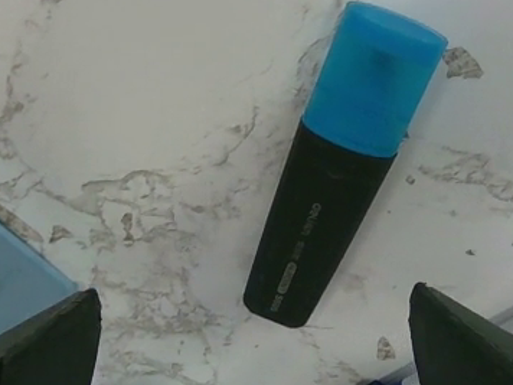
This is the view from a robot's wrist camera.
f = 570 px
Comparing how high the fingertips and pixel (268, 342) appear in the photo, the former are higher.
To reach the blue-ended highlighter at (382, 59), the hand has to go right.
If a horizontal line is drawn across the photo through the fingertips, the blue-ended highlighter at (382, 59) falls above it.
